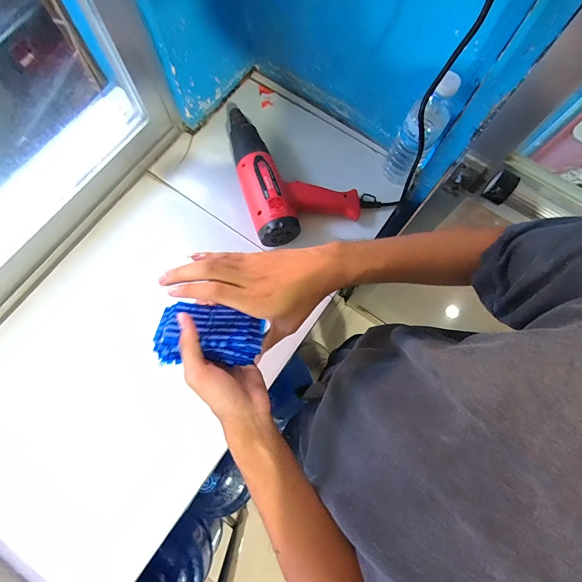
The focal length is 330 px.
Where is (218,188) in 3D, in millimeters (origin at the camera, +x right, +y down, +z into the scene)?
(-134, -191, 621)

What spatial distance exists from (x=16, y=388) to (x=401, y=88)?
0.775 meters

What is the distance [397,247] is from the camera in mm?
361

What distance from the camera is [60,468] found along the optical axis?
517 mm

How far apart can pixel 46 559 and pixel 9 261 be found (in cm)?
44.4

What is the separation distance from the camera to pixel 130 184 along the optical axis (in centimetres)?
61.0

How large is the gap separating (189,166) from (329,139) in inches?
10.83

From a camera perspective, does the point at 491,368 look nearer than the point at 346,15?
Yes

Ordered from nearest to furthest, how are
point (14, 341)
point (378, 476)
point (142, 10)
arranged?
point (378, 476) < point (142, 10) < point (14, 341)

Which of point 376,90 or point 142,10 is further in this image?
point 376,90

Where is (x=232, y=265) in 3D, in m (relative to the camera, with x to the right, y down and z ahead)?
(-0.059, -0.025, 0.336)

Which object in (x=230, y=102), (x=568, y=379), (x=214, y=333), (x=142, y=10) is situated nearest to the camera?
(x=568, y=379)

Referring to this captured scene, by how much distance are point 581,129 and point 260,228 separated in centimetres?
42.4

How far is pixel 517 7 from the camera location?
1.193 ft

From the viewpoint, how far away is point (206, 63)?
22.65 inches

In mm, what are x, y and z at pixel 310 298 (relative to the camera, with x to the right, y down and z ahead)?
(20, 8, 345)

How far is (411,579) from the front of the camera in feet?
0.620

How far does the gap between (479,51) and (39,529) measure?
0.871 meters

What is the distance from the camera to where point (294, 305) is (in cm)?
33.9

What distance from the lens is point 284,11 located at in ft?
1.762

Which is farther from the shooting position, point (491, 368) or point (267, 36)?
point (267, 36)

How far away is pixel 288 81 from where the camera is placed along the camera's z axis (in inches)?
26.06

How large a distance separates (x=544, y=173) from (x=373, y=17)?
32.6 cm
